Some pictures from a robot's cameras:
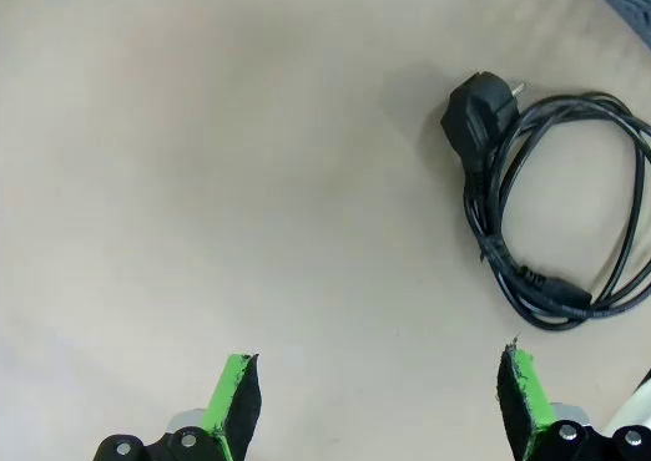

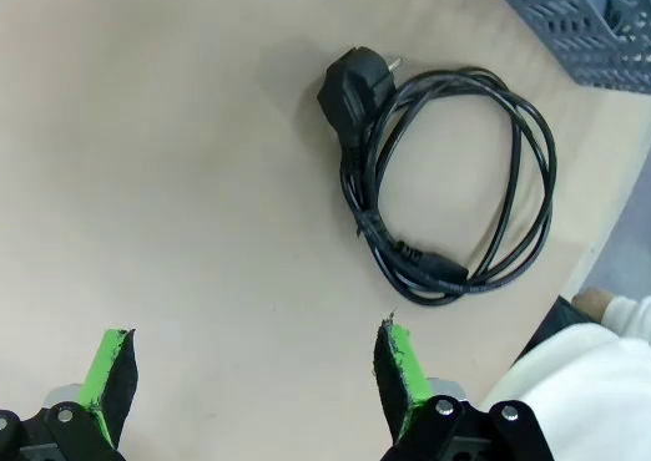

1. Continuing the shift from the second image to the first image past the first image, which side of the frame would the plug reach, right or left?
right
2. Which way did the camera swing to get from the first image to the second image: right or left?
right
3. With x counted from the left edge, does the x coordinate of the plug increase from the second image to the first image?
yes
